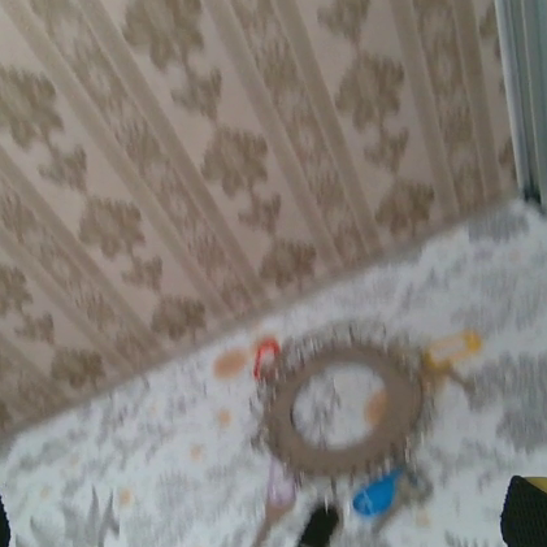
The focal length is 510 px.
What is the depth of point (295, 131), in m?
0.48
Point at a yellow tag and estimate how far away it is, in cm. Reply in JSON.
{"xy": [456, 347], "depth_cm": 42.8}
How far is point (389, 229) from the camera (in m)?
0.57
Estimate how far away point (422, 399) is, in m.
0.41
